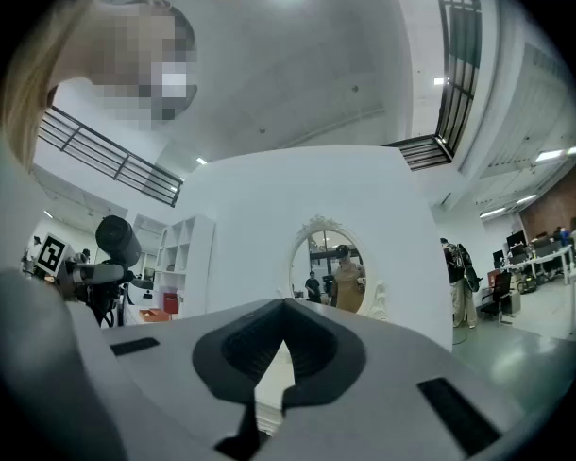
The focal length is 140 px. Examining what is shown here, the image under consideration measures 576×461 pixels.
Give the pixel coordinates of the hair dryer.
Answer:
(116, 238)

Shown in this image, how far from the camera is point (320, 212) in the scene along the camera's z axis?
960mm

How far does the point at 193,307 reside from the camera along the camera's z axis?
113.0 centimetres

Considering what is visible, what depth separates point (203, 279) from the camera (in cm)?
130.6

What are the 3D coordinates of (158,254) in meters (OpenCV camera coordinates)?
(-1.892, 0.358, 1.640)

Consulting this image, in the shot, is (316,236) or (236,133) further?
(236,133)

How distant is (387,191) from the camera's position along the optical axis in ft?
2.55

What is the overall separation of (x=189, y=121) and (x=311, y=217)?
537.2 cm

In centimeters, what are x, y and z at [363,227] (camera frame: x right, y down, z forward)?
(44.5, -1.9, 79.0)

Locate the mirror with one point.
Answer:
(330, 266)

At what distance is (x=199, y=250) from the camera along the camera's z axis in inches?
52.84

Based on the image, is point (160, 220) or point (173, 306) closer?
point (173, 306)

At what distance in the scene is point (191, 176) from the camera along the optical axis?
2.87 m

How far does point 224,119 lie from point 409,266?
17.827 ft

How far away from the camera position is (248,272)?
3.587 feet

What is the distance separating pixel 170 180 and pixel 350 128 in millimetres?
5860

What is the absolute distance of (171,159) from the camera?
4.23 metres

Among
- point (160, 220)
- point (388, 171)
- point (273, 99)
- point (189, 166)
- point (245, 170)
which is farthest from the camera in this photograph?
point (189, 166)

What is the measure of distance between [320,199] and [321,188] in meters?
0.10
